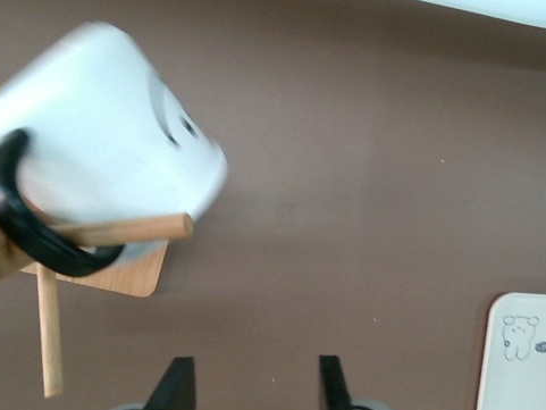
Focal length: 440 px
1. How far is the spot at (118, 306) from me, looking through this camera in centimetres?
48.2 centimeters.
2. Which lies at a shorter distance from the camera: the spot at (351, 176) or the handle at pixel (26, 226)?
The handle at pixel (26, 226).
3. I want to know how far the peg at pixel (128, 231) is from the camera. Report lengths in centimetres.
17.0 centimeters.
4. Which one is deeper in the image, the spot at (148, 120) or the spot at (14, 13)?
The spot at (14, 13).
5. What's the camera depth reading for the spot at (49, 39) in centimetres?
45.8 centimeters.
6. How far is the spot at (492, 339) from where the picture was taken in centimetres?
58.5 centimeters.
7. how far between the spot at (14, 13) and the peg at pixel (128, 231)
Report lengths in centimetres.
40.3 centimeters.
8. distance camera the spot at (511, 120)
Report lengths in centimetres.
58.1 centimeters.
